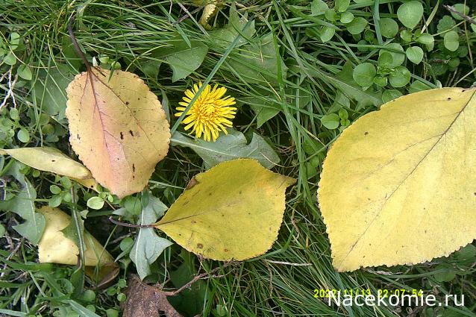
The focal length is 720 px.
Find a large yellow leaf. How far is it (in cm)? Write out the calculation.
Position in the image: (228, 211)
Edges: (168, 235), (294, 181)
Size in pixels = sqrt((294 - 168)**2 + (235 - 181)**2) = 137 px
True size ~ 7.9 cm
Depth = focal length * true size / size in pixels = 720 * 7.9 / 137 = 41.5 cm
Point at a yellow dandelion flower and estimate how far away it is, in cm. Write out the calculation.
Position in the image: (207, 112)
Edges: (175, 113), (236, 110)
Size in pixels = sqrt((236 - 175)**2 + (113 - 110)**2) = 61 px
True size ~ 3.5 cm
Depth = focal length * true size / size in pixels = 720 * 3.5 / 61 = 41.3 cm
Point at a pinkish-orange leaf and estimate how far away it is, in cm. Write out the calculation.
Position in the image: (116, 129)
Edges: (95, 68), (139, 190)
Size in pixels = sqrt((139 - 95)**2 + (190 - 68)**2) = 130 px
True size ~ 7.4 cm
Depth = focal length * true size / size in pixels = 720 * 7.4 / 130 = 41.0 cm
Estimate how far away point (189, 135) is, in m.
0.417
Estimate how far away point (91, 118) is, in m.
0.407
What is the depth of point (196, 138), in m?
0.417
